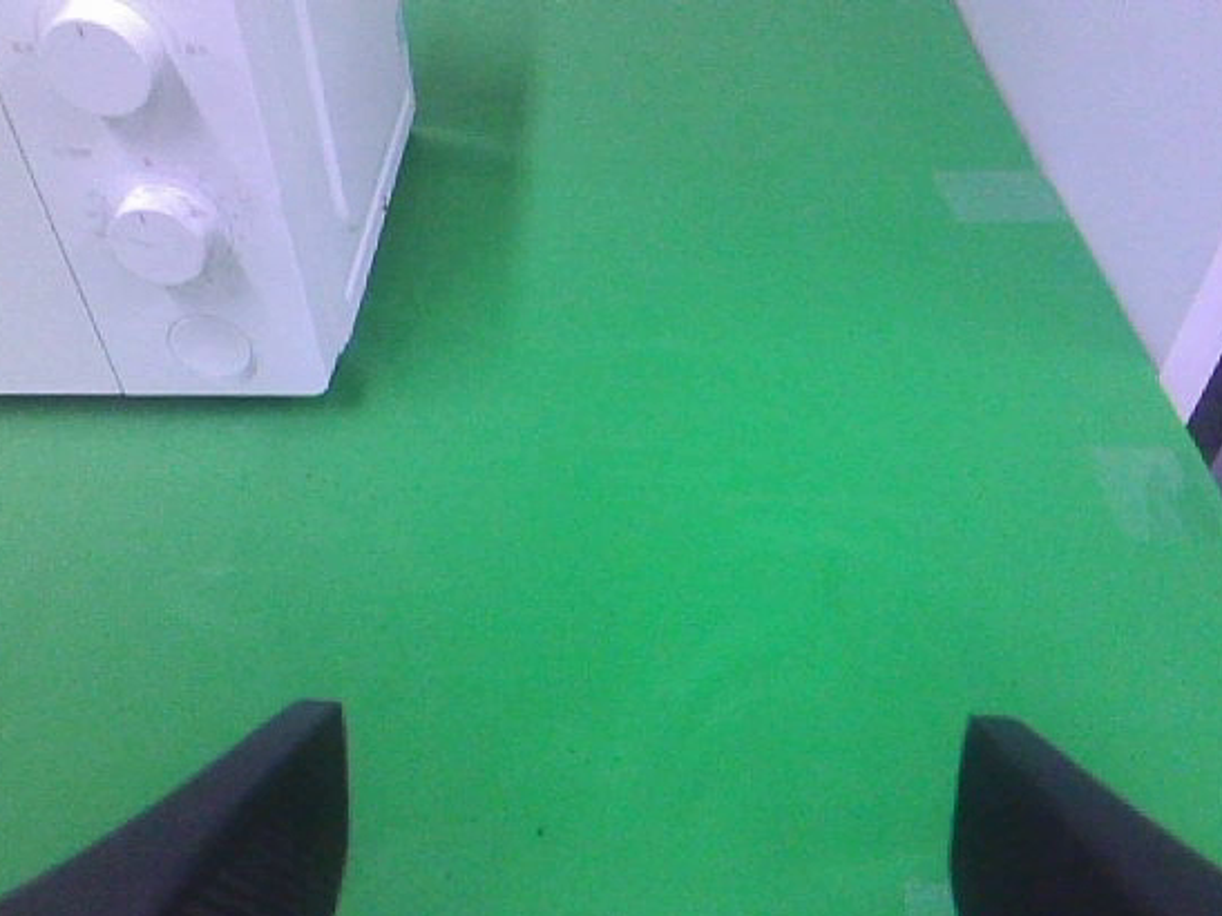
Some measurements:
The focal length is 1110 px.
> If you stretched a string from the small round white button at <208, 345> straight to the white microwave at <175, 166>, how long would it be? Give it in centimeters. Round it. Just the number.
9
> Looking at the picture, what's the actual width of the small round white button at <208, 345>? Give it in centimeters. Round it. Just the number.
3
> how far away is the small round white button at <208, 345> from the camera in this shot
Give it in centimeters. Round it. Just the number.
49
